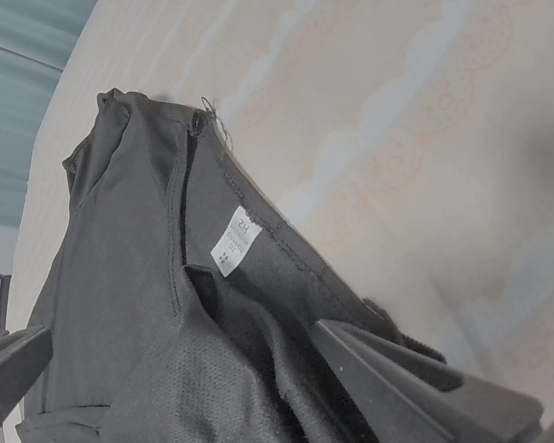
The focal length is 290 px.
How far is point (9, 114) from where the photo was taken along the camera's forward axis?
1.132 metres

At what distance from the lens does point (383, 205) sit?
108 mm

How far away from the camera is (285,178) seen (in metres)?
0.135

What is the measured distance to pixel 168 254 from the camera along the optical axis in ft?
0.561

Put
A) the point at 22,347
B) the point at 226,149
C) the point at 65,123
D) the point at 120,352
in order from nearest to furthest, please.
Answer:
1. the point at 22,347
2. the point at 226,149
3. the point at 120,352
4. the point at 65,123

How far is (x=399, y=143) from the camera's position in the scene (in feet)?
0.351

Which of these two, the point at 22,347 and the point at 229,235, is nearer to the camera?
the point at 22,347

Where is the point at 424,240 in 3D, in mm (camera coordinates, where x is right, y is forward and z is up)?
(50, 98, -7)

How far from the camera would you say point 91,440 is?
0.601 ft

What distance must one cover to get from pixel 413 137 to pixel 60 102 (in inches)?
37.82

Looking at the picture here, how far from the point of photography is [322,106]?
12.8cm

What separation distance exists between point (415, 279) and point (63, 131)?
69.9cm

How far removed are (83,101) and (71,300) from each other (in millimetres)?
388

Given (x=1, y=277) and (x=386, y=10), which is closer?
(x=386, y=10)

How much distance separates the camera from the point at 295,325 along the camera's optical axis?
116 millimetres

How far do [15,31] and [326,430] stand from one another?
1746mm

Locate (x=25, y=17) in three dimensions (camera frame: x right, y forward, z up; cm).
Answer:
(-112.4, 79.4, 98.5)

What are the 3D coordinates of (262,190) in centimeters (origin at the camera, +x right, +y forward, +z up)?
(-0.7, 14.1, 1.5)

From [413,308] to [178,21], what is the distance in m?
0.292

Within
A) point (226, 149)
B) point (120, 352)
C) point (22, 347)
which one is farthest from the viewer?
point (120, 352)

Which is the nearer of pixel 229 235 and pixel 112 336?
pixel 229 235

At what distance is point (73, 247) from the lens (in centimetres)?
28.1

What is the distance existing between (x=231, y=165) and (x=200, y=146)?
0.035 meters
